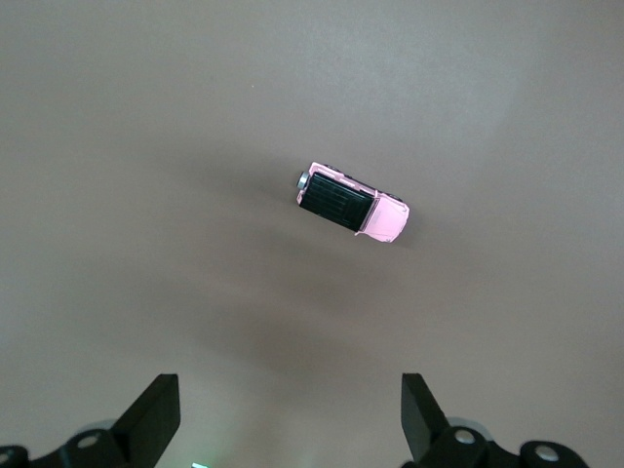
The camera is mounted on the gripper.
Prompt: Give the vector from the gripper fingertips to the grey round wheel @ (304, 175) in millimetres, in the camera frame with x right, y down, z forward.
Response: (-1, -130, 249)

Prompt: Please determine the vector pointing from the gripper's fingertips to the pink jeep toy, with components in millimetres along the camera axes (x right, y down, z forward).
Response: (26, -108, 234)

